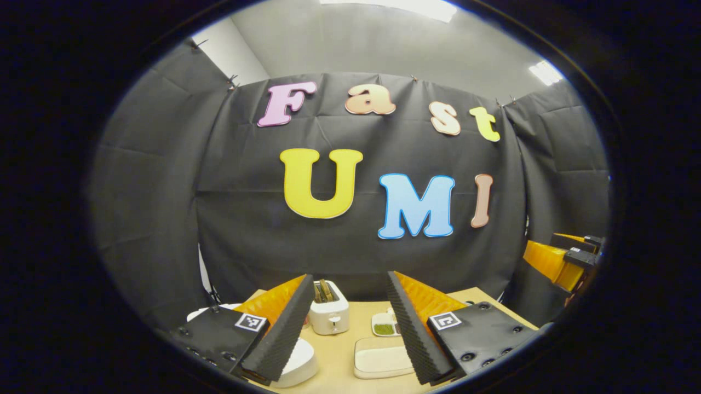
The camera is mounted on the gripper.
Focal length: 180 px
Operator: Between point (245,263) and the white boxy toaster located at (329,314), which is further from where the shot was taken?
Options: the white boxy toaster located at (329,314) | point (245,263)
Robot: point (245,263)
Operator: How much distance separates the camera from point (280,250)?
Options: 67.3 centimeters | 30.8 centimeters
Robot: 67.3 centimeters
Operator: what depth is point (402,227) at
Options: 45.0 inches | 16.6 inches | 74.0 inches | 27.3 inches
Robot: 27.3 inches
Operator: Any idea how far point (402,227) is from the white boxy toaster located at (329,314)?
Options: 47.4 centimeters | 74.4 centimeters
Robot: 47.4 centimeters
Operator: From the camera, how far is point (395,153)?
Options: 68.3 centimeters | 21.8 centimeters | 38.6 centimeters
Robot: 68.3 centimeters
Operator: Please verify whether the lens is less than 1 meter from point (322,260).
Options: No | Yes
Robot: Yes
